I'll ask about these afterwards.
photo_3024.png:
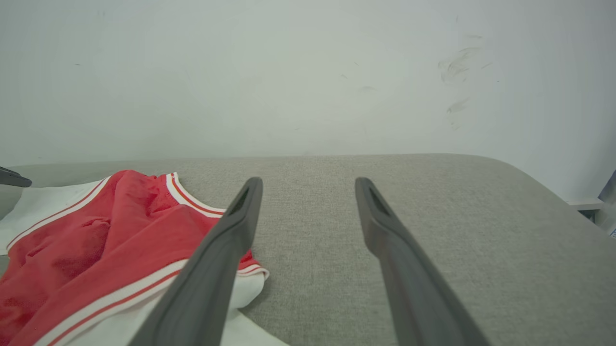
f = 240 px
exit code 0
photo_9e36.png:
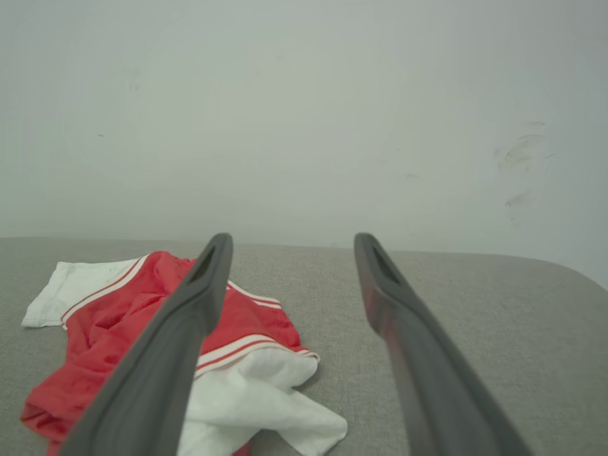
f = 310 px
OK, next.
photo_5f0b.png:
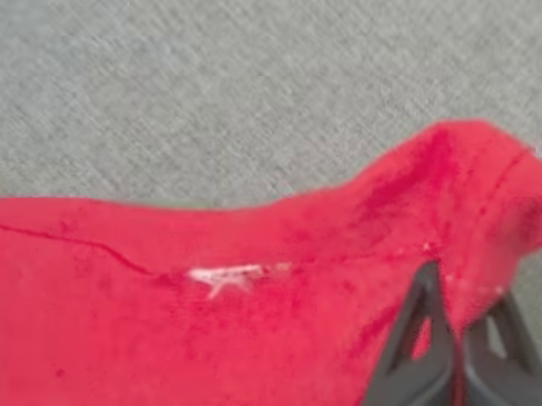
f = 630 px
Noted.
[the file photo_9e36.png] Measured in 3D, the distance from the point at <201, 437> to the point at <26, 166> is 84.5 centimetres.
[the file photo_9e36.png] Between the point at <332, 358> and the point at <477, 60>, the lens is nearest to the point at <332, 358>.
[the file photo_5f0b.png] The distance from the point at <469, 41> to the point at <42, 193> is 11.9 centimetres.
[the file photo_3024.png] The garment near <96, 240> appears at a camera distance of 16.6 centimetres.
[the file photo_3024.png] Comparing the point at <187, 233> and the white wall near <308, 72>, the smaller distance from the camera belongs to the point at <187, 233>.
